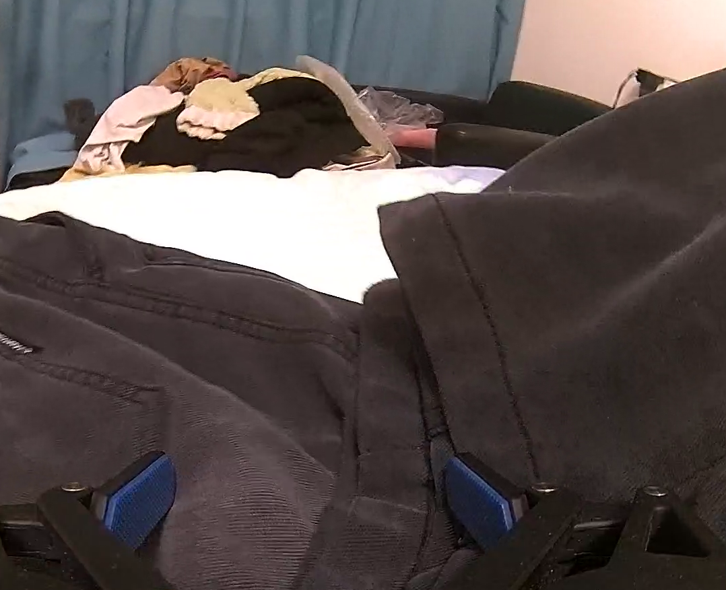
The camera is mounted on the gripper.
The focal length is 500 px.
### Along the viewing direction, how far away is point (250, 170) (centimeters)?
96.5 centimeters.

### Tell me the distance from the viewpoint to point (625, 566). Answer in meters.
Roughly 0.063 meters from the viewpoint.

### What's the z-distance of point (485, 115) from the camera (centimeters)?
Depth: 173.8 centimeters.

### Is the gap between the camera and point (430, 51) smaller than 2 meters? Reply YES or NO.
YES

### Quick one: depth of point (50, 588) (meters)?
0.053 meters from the camera.

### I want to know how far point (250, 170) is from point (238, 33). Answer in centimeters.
Looks like 65.0 centimeters.

